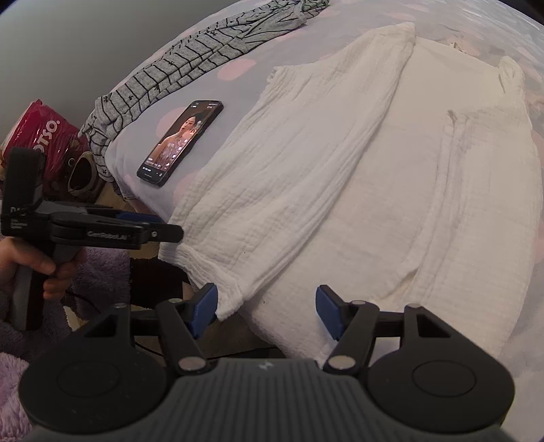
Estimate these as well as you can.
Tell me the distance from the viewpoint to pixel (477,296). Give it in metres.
Approx. 0.13 m.

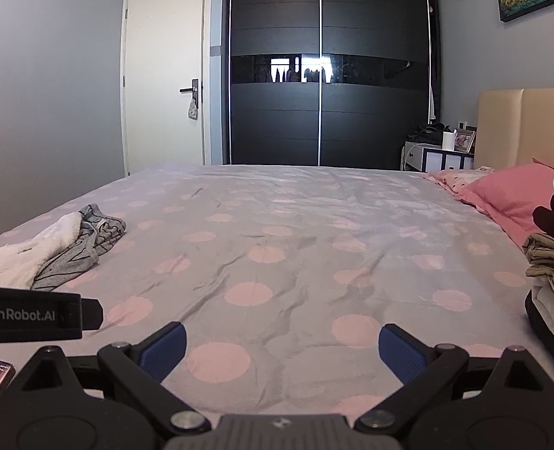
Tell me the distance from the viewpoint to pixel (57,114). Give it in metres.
Approx. 1.80 m.

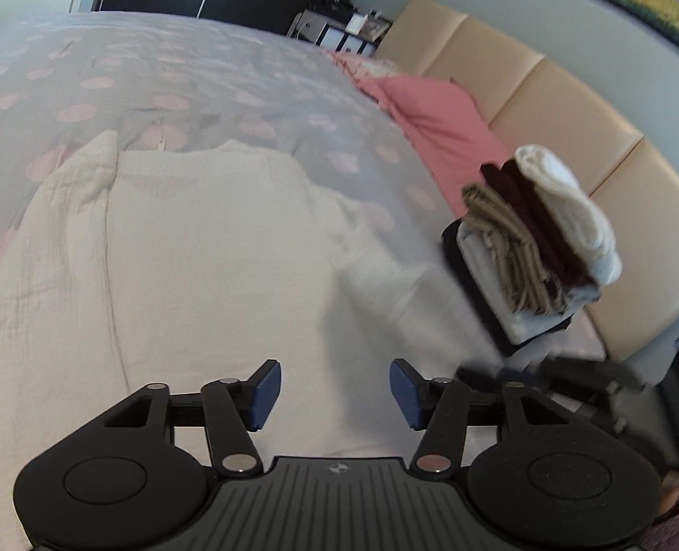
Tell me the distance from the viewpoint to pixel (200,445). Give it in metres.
Approx. 0.20 m.

